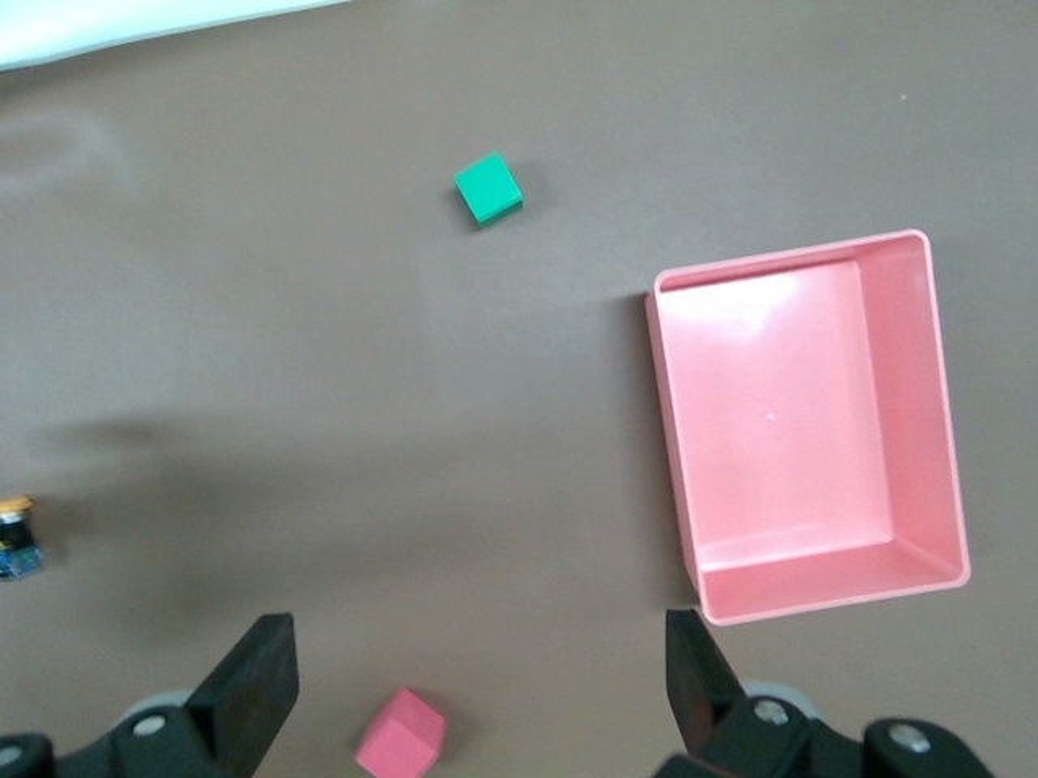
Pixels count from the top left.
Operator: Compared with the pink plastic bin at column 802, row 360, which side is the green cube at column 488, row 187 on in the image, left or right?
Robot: Left.
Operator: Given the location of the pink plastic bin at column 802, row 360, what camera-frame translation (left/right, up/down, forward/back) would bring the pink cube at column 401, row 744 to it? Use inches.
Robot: 16.1 inches right, 15.1 inches up and 1.2 inches forward.
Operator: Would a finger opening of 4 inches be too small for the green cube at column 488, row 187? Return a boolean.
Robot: False
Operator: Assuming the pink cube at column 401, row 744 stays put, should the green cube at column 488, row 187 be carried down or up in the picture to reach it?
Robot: Down.
